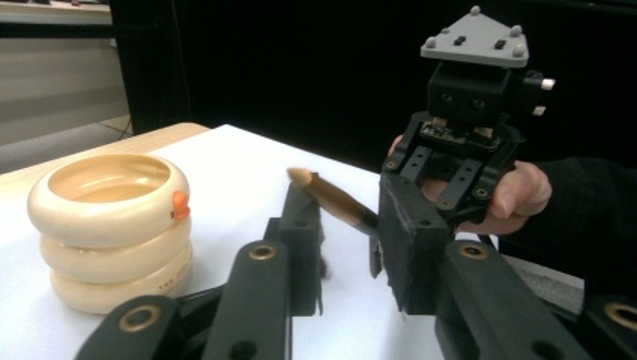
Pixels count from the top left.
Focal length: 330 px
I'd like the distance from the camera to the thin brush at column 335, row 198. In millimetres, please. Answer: Approximately 94 millimetres
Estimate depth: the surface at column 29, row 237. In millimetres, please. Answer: Approximately 308 millimetres
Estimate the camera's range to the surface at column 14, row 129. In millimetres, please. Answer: Approximately 1259 millimetres
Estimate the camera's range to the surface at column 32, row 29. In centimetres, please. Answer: Approximately 92.7 centimetres
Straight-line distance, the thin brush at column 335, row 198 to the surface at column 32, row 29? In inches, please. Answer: Approximately 49.2 inches
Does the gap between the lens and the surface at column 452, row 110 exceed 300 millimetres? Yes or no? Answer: No
